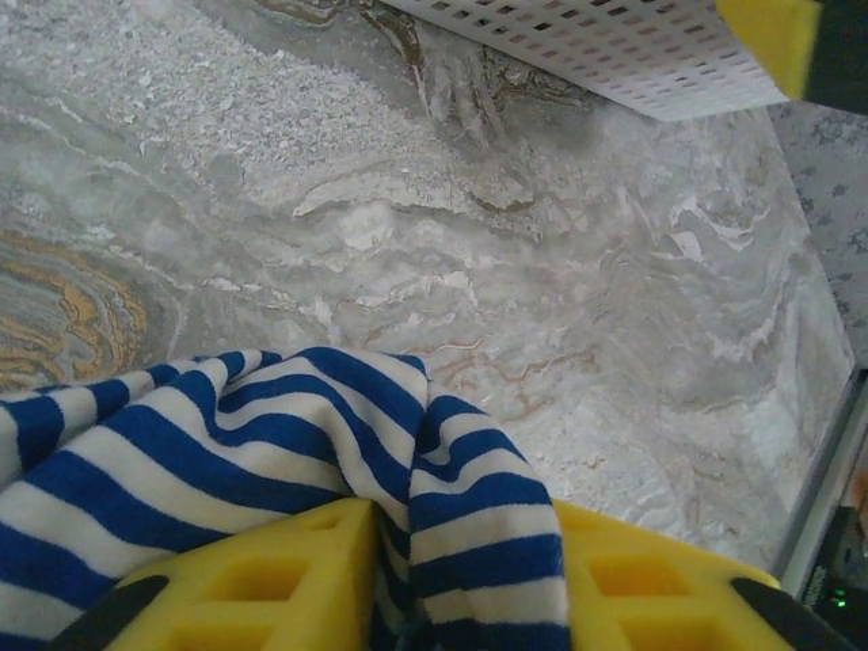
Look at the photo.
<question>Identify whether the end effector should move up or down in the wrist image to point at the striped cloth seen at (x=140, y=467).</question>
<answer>up</answer>
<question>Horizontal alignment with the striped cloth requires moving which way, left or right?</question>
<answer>left</answer>
